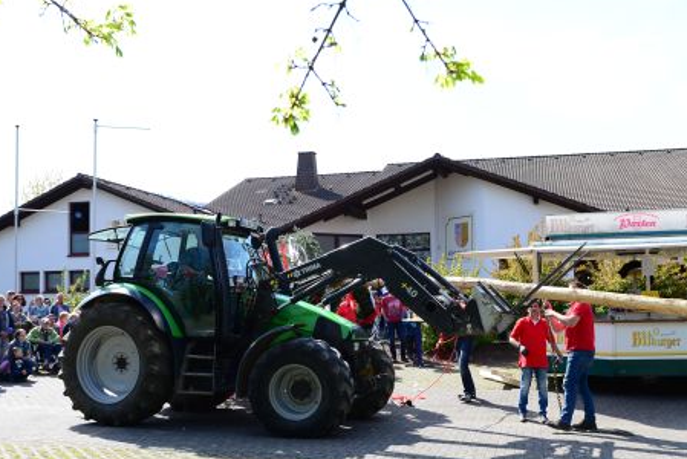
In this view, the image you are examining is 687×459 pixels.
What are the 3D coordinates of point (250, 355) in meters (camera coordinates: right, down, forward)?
(-1.09, 1.47, 9.90)

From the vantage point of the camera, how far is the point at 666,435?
1004 centimetres

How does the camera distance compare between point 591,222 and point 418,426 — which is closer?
point 418,426

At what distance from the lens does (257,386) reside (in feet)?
31.5

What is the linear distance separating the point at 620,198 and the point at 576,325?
1784cm

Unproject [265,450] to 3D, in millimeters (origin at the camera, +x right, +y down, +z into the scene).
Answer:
(-811, 2300, 8772)

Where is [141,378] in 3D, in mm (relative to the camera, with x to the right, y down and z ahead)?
(-2410, 1785, 10186)

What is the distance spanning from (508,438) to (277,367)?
2.82m

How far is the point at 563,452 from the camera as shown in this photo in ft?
29.0

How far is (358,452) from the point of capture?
345 inches

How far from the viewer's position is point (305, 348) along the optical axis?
9499mm

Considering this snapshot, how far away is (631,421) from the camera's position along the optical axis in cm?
1112

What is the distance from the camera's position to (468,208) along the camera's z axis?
26.3m

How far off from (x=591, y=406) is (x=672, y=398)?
3.78m

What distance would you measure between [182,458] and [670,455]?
5.05 metres

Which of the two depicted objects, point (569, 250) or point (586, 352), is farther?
point (569, 250)

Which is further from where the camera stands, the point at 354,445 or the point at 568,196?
the point at 568,196

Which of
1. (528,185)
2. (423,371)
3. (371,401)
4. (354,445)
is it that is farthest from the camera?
(528,185)

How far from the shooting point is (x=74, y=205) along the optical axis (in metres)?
36.1

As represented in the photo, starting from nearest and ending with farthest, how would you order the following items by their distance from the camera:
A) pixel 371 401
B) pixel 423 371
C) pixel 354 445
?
pixel 354 445 → pixel 371 401 → pixel 423 371

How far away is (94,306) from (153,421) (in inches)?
65.2

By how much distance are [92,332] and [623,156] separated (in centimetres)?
2607

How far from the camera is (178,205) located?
37.2 meters
